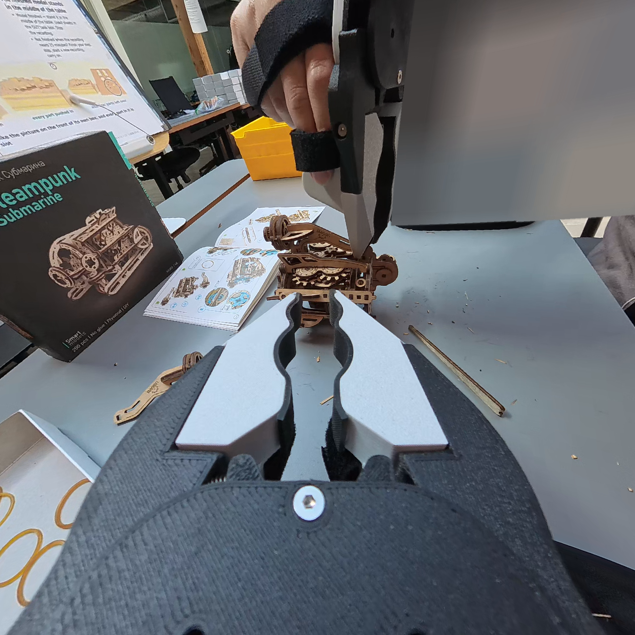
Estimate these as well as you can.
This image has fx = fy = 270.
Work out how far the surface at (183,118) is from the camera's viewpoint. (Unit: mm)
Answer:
2254 mm.
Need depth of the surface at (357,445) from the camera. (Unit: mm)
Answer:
71 mm.
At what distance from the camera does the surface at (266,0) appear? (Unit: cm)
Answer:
14.2 cm.
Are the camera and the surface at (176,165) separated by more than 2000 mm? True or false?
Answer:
True.
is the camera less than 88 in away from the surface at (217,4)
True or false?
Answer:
False.
